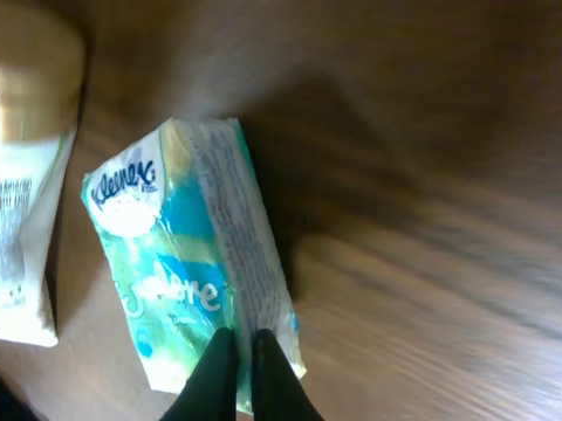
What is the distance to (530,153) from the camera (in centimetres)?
7.8

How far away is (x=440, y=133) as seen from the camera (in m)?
0.084

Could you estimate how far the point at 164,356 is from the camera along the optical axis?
0.107m

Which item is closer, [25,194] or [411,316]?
[411,316]

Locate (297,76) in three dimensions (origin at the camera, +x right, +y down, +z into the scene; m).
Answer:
(0.004, -0.033, 0.095)

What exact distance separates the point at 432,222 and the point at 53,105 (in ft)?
0.374

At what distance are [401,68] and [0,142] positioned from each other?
0.370 ft

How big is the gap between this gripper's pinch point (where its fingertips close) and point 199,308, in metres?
0.015

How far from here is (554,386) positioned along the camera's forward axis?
9.1cm

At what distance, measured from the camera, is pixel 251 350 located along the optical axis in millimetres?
87

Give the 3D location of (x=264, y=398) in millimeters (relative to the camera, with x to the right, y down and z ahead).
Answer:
(-3, 31, 63)

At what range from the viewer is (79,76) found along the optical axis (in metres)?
0.121

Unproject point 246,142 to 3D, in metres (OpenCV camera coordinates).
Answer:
(-0.010, -0.020, 0.108)

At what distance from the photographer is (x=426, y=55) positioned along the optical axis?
0.080 metres

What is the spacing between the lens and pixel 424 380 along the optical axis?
10.7cm

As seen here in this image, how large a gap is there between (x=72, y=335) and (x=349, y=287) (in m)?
0.193

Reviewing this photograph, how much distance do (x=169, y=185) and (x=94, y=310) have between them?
147mm

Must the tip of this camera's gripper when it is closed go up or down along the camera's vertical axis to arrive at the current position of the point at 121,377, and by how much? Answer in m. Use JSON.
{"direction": "down", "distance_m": 0.059}

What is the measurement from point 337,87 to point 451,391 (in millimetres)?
84

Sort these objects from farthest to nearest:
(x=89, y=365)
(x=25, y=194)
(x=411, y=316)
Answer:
(x=89, y=365)
(x=25, y=194)
(x=411, y=316)

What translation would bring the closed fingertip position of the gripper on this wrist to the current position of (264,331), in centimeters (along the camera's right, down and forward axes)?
(0.6, -0.6, -0.6)

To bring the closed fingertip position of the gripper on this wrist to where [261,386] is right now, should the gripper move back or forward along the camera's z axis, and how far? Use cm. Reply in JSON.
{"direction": "back", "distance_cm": 2.8}

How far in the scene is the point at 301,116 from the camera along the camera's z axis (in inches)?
3.84

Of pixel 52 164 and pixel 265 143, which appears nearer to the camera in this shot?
pixel 265 143

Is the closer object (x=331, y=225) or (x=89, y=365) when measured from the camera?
(x=331, y=225)

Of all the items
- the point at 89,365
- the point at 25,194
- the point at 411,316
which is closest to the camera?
the point at 411,316
